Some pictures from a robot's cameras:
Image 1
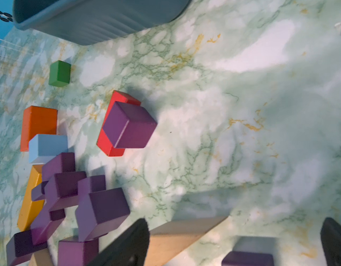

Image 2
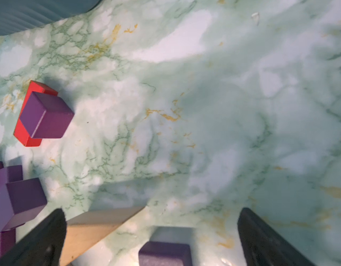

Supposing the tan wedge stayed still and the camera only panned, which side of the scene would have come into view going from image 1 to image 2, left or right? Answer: Right
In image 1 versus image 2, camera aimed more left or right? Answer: Left
